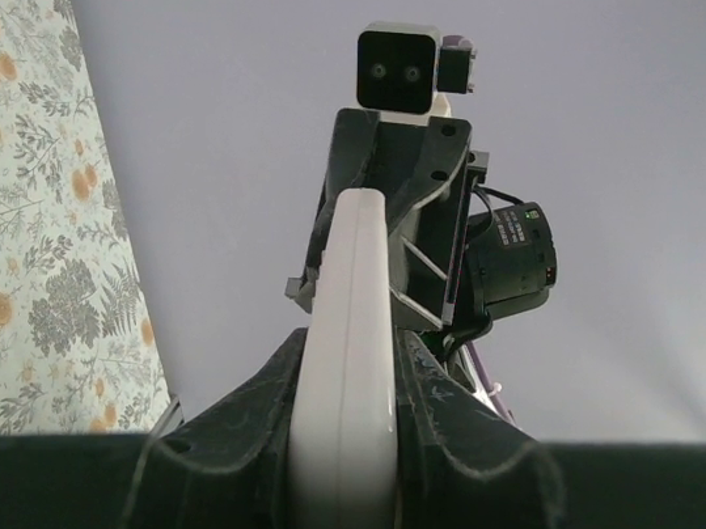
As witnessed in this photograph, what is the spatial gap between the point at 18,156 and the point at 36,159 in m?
0.030

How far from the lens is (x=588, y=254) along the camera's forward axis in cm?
87.3

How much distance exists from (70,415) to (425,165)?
20.54 inches

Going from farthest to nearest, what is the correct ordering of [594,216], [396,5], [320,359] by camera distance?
[594,216] → [396,5] → [320,359]

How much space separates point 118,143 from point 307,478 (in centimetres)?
85.8

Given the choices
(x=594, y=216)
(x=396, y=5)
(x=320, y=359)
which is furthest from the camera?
(x=594, y=216)

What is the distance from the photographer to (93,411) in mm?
647

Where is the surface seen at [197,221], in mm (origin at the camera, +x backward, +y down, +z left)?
(-861, -64, 236)

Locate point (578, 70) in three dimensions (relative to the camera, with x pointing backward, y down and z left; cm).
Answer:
(-81.9, -28.6, -33.1)

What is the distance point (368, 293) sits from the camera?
0.390 feet

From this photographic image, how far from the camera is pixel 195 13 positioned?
2.644 ft

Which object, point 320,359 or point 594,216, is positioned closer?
point 320,359

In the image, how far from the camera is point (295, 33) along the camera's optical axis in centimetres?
81.2

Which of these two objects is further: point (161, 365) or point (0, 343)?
point (161, 365)

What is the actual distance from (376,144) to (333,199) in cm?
5.0

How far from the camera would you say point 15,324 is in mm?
532

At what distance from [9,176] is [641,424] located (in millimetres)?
974

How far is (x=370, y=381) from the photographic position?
92mm

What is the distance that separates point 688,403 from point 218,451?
41.40 inches

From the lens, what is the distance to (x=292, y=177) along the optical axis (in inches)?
33.48

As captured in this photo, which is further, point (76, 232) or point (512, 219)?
point (76, 232)

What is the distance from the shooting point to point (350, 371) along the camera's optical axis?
0.308ft

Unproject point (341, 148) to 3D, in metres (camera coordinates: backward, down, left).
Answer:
(-0.258, -0.053, 0.005)
